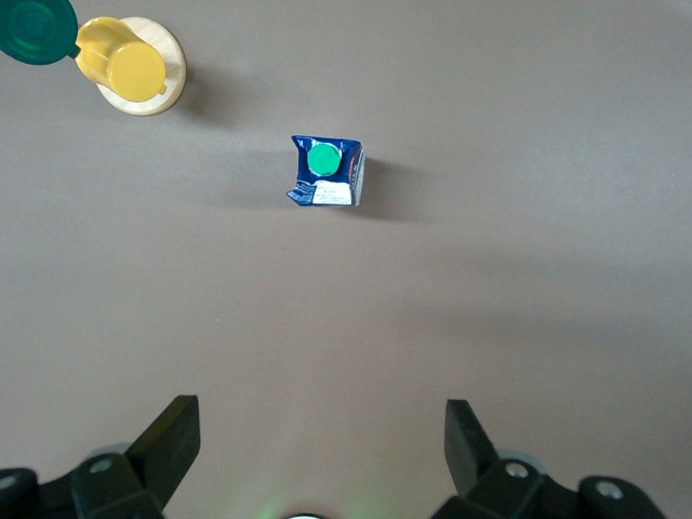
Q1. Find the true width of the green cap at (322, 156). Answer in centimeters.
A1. 3.3 centimeters

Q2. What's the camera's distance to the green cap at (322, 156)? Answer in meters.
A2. 0.412 meters

